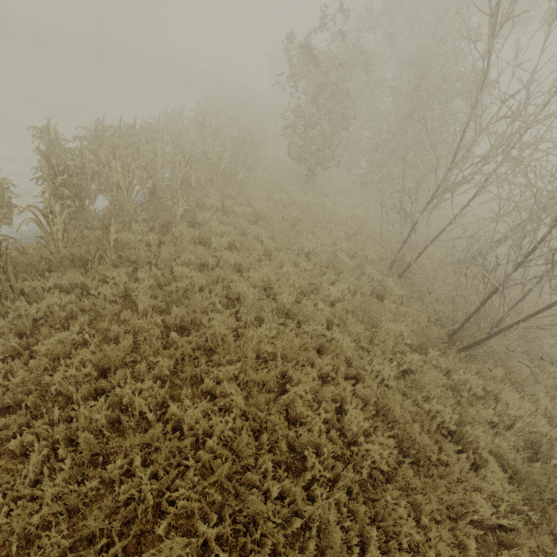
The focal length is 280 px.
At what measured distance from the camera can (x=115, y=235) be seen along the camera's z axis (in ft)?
19.4

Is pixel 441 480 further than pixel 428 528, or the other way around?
pixel 441 480

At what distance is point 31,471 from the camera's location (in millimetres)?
3250

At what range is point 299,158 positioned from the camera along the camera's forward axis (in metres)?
13.8

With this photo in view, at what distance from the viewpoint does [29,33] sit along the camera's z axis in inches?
1034

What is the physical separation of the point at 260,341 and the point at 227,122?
14.7 metres

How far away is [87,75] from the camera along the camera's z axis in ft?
77.3

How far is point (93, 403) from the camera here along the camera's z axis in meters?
3.95

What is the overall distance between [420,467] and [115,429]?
4700mm

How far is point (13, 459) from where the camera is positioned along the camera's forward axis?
11.8 feet

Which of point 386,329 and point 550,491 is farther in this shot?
point 386,329

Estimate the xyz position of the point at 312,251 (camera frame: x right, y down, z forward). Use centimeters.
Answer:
(107, -85, 893)

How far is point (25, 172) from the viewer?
9.80 metres

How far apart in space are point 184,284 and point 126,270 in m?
1.41

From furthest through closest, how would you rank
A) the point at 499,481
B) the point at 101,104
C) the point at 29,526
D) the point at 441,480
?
the point at 101,104
the point at 499,481
the point at 441,480
the point at 29,526

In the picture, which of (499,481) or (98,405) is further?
(499,481)

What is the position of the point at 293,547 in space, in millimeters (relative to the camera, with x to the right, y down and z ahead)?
(197, 3476, 3594)

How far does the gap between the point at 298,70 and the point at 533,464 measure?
1402 centimetres

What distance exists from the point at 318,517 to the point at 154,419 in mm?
2673

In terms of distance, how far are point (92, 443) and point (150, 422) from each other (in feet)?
2.49

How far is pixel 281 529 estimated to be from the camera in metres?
3.71

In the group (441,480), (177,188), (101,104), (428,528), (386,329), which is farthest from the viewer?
(101,104)
